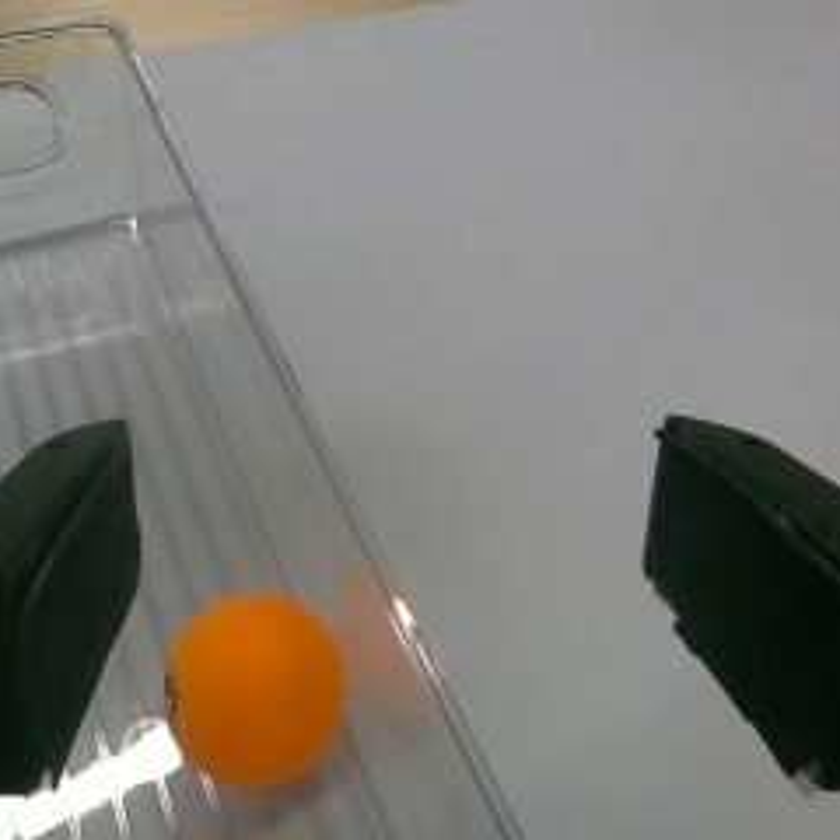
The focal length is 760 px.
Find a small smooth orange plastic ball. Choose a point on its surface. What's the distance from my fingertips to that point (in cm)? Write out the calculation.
Where the fingertips would meet: at (383, 470), depth: about 11.4 cm
Small smooth orange plastic ball: at (253, 670), depth: about 15.7 cm
Ahead = object depth - fingertip depth = 15.7 - 11.4 = 4.3 cm
Right of the fingertips: about -2.3 cm
Down from the fingertips: about 4.4 cm
Total distance = sqrt(ahead^2 + right^2 + down^2) = sqrt(4.3^2 + (-2.3)^2 + 4.4^2) = 6.6 cm
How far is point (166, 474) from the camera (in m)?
0.222
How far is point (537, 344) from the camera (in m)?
0.261
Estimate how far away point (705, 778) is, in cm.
18.9
